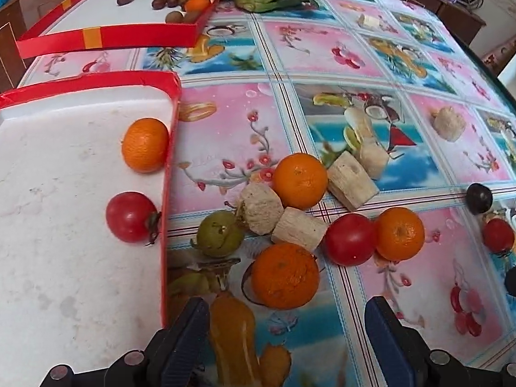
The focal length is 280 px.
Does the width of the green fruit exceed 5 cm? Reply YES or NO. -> NO
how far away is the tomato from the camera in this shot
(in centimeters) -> ~13.5 cm
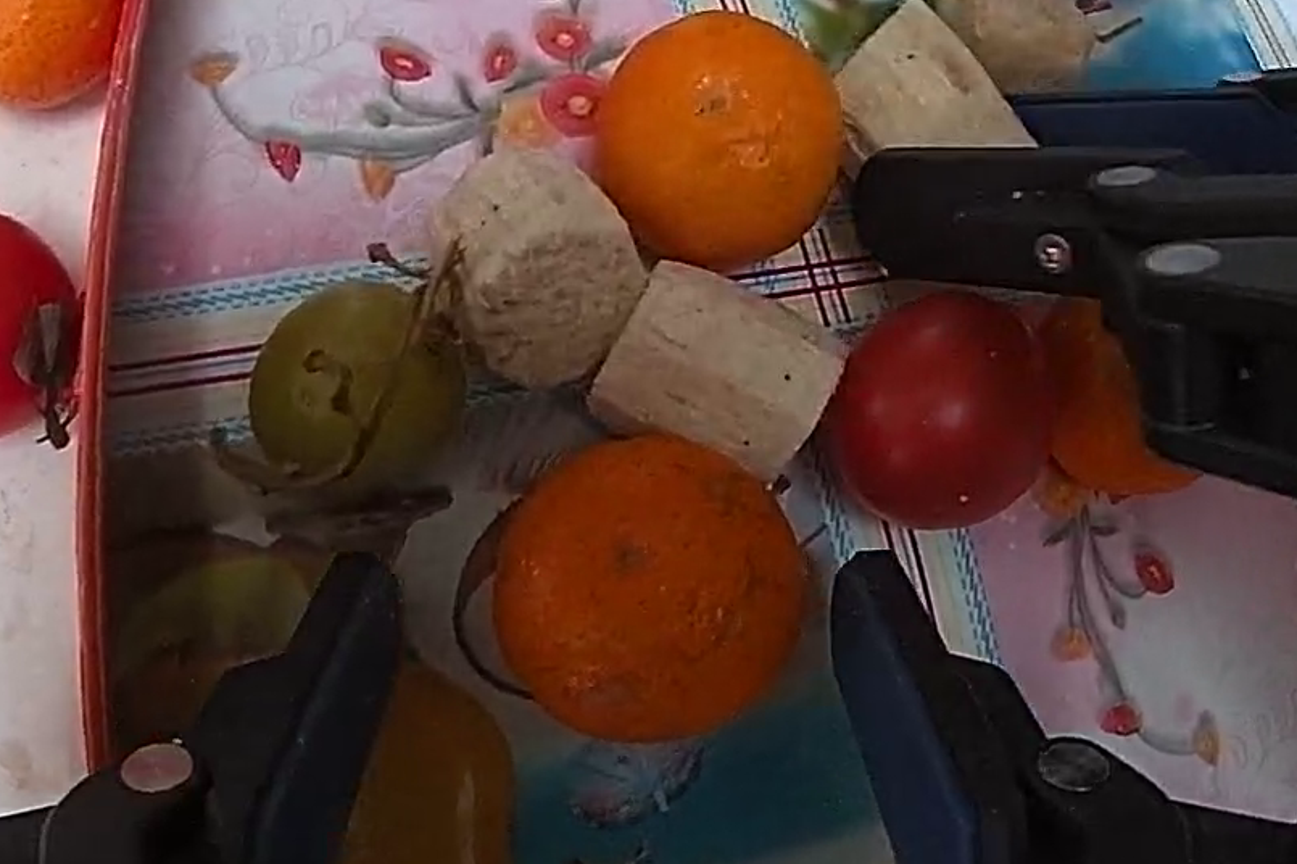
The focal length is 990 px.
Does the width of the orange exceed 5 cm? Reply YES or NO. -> NO
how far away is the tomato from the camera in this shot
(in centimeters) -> ~12.0 cm
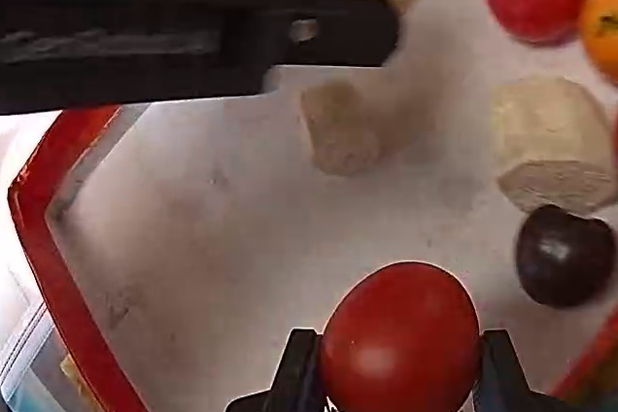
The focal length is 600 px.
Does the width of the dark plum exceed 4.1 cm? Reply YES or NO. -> NO
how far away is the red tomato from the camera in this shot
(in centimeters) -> ~10.4 cm
